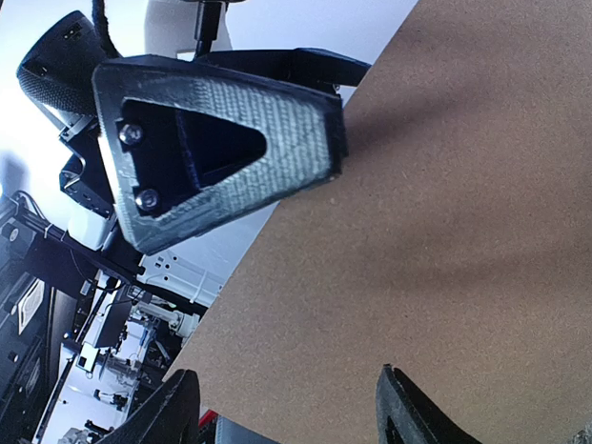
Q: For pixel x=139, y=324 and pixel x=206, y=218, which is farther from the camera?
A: Pixel x=139, y=324.
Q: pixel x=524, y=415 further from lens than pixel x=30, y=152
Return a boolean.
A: False
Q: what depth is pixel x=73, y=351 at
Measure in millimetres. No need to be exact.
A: 2641 mm.
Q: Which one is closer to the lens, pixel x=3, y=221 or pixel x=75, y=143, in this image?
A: Pixel x=75, y=143.
